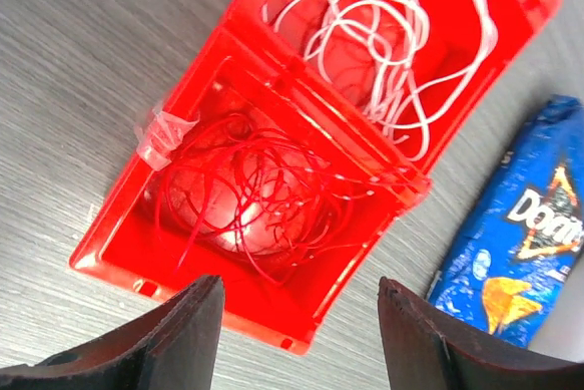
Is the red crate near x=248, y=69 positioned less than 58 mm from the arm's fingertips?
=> No.
